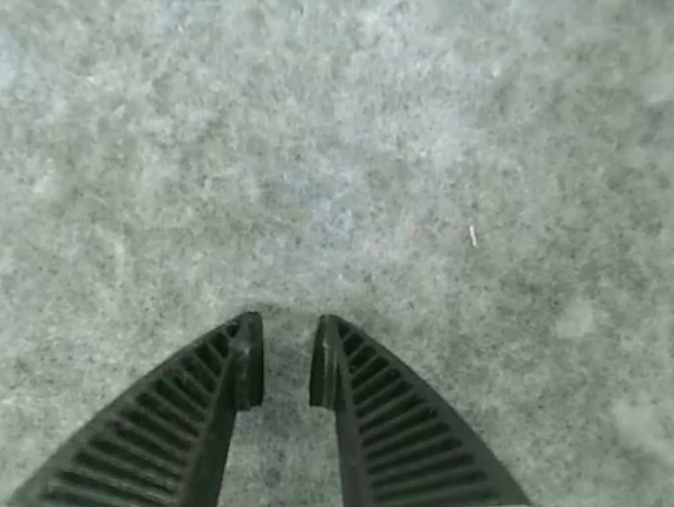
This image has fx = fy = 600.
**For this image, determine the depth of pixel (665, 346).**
Approximately 13.6 cm

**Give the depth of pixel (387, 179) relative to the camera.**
Approximately 12.5 cm

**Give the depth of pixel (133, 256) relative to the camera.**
Approximately 12.0 cm

